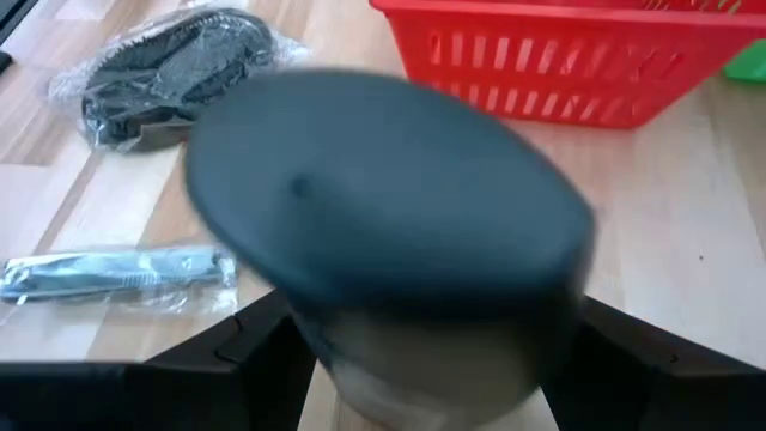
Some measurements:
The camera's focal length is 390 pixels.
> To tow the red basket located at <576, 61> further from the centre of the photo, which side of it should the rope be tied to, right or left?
right
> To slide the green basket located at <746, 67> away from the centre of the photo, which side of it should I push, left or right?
left
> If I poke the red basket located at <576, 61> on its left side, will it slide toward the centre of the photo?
no
